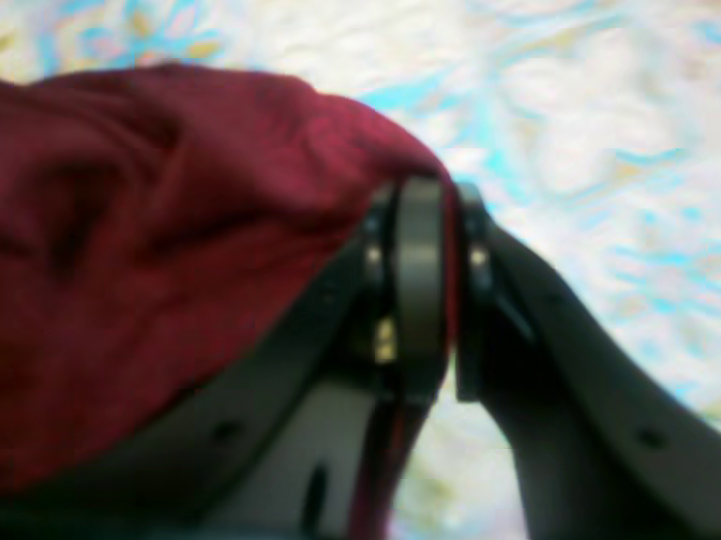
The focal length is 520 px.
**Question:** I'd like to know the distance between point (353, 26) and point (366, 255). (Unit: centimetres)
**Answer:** 17.1 cm

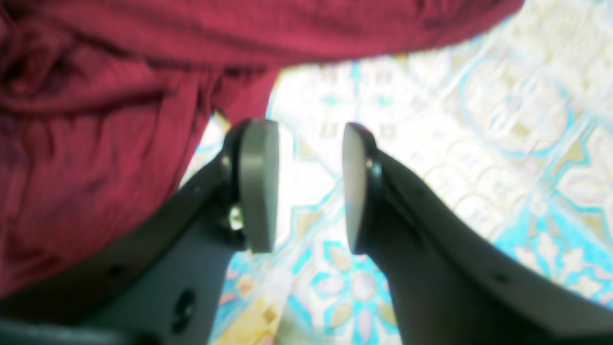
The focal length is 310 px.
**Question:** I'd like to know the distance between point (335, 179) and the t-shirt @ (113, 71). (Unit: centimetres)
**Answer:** 18.4 cm

